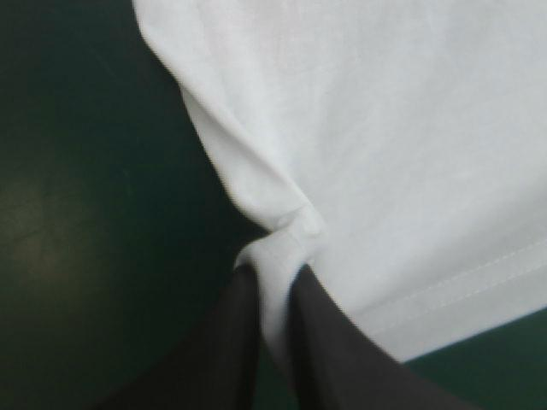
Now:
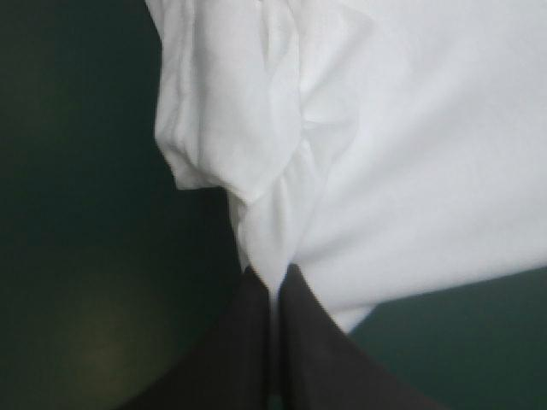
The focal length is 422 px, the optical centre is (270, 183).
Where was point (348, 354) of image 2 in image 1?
on the gripper
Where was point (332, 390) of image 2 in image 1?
on the gripper
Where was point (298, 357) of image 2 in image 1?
on the gripper
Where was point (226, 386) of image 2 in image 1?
on the gripper
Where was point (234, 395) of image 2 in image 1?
on the gripper
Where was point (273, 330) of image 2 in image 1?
on the gripper
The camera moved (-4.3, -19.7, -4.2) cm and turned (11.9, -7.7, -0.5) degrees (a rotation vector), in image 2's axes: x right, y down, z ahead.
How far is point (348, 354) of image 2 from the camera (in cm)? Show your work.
In image 1: it moves with the camera, so can't triangulate
Estimated depth ≈ 7.4 cm
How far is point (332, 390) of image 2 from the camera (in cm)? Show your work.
In image 1: it moves with the camera, so can't triangulate
Estimated depth ≈ 6.2 cm
